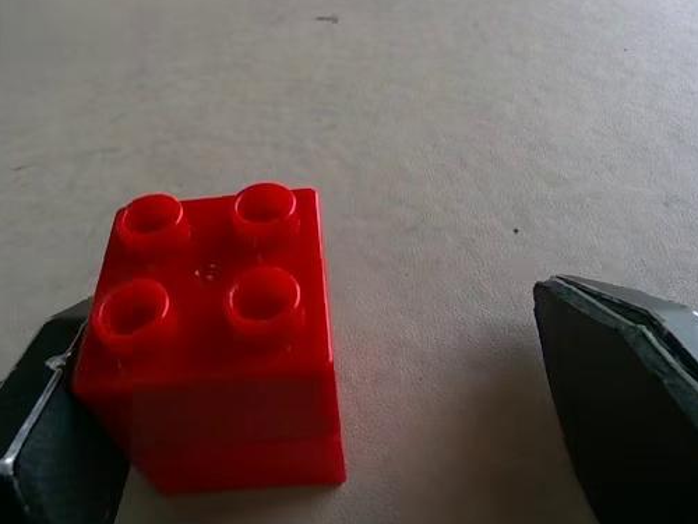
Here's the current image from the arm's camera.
Input: How much distance separates the camera from point (606, 352)? [cm] Format: JSON
Output: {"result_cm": 7.7}
Input: Straight-line distance, point (267, 125) to point (665, 32)? [cm] Format: JSON
Output: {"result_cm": 12.6}
Input: How much extra distance from the camera does point (84, 49) have compared with point (267, 125)? [cm] Format: JSON
Output: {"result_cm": 3.3}
